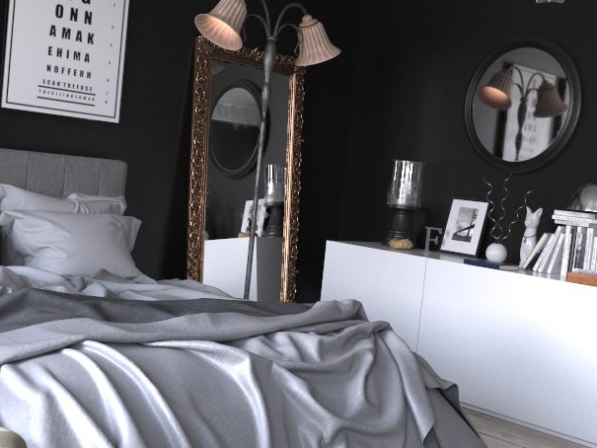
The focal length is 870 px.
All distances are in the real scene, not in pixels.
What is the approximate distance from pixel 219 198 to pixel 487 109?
1955 mm

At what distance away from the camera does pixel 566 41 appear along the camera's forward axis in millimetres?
5609

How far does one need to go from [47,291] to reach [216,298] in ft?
3.32

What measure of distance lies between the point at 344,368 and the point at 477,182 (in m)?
3.07

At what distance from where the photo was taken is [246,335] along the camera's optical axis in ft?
11.0

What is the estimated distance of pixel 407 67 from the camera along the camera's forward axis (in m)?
6.60

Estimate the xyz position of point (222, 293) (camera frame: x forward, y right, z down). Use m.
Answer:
(4.31, -0.37, 0.34)

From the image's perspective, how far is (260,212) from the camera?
6.33m

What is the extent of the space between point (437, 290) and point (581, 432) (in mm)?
1251

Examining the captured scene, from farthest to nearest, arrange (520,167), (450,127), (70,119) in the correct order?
1. (450,127)
2. (520,167)
3. (70,119)

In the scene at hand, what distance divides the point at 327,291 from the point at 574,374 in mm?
1994

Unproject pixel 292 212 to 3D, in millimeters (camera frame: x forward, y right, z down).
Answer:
(6515, -42, -84)

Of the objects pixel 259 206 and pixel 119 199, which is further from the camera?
pixel 259 206

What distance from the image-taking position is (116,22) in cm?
549

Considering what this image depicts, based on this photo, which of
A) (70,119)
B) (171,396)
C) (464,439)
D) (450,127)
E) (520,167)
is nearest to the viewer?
(171,396)

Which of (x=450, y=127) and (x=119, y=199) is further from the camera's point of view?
(x=450, y=127)

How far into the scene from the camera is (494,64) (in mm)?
5979

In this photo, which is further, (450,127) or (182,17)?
(450,127)

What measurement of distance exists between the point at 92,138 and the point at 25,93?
1.73 ft

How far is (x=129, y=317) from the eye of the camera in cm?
330

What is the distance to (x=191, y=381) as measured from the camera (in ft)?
9.59

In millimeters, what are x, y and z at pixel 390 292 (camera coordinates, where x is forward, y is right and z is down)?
(5770, 609, 455)

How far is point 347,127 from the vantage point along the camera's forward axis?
7.01 m
